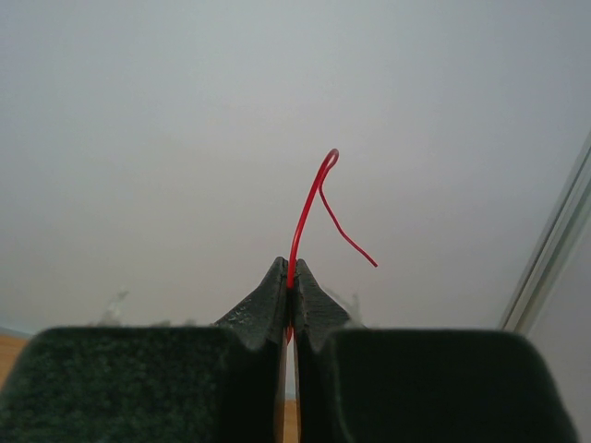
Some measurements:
<question>Which sits closer to the camera, the spot at (528, 186) or the spot at (141, 192), in this frame?
1. the spot at (141, 192)
2. the spot at (528, 186)</question>
<answer>2</answer>
